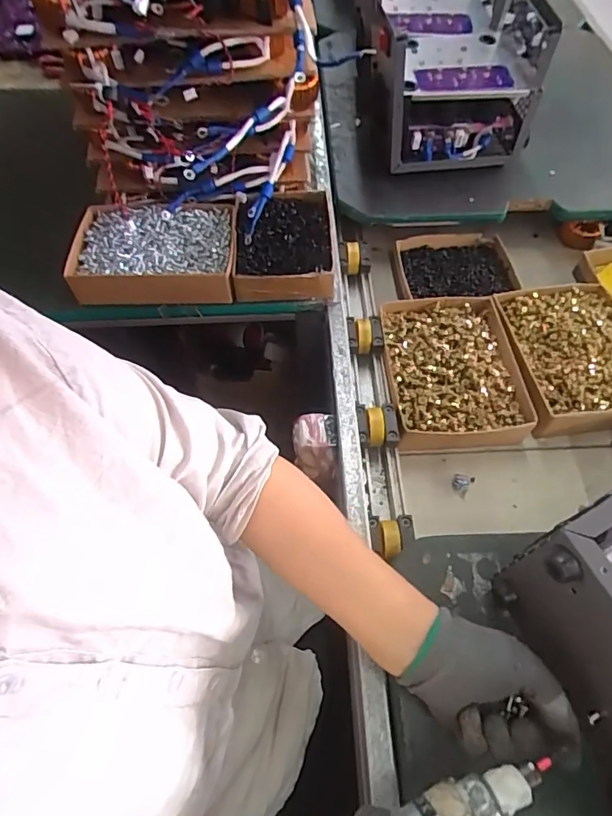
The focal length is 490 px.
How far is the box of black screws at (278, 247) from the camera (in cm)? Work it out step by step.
Endpoints: (285, 193), (285, 302)
True span ≈ 15.1 cm
Apparent span = 302 - 193 = 109 px
Distance from the camera = focal length * true span / apparent span = 490 * 15.1 / 109 = 67.9 cm
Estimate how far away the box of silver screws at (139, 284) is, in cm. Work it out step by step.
Endpoints: (68, 255), (235, 255)
True span ≈ 22.8 cm
Apparent span = 235 - 68 = 167 px
Distance from the camera = focal length * true span / apparent span = 490 * 22.8 / 167 = 66.9 cm
